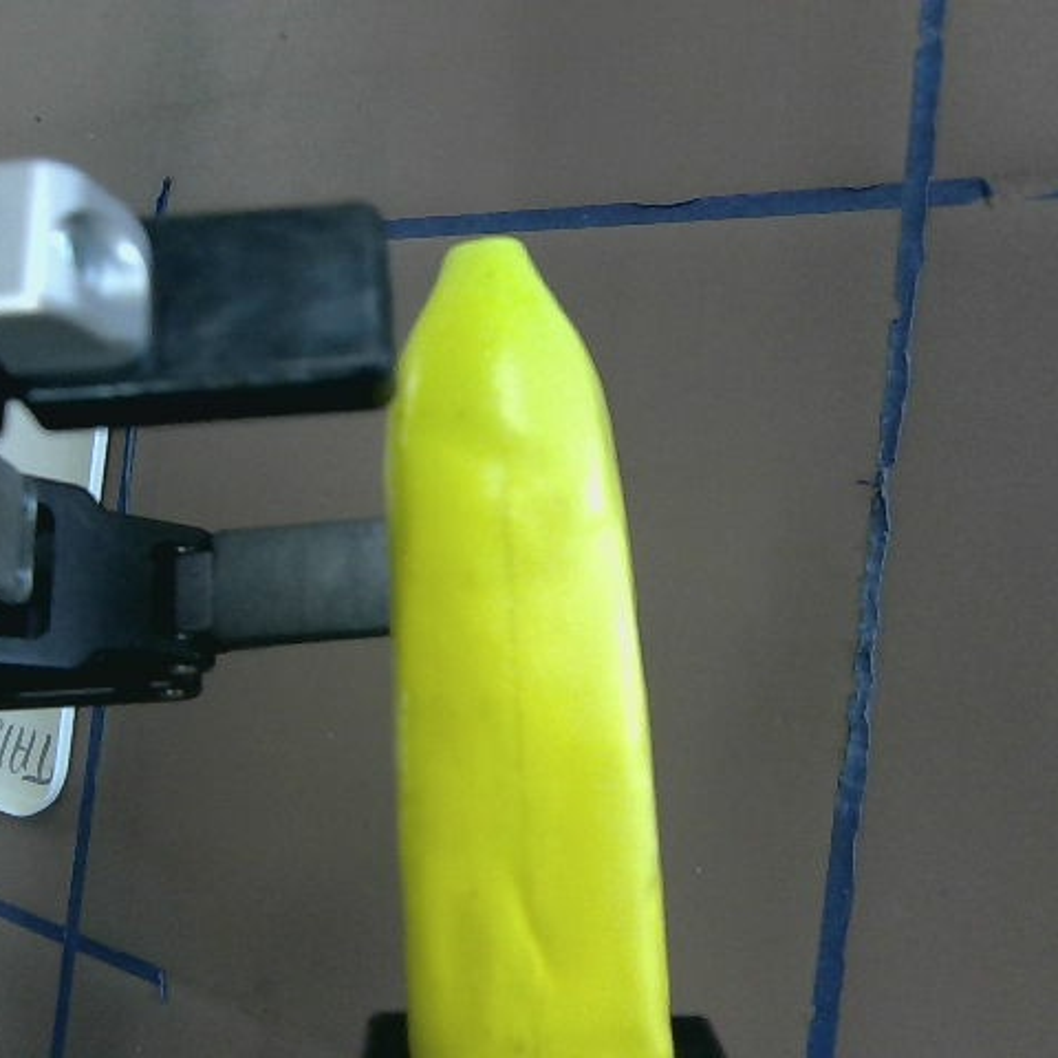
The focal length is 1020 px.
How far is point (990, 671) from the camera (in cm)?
36.1
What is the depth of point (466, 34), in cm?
48.9
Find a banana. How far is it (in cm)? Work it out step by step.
Position in the image: (527, 832)
Opposite edges: (398, 656), (638, 645)
Size in the image = sqrt((638 - 398)^2 + (656 - 645)^2) = 240 px
Actual size ≈ 3.0 cm
Depth = focal length * actual size / size in the image = 1020 * 3.0 / 240 = 12.8 cm
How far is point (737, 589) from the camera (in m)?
0.407
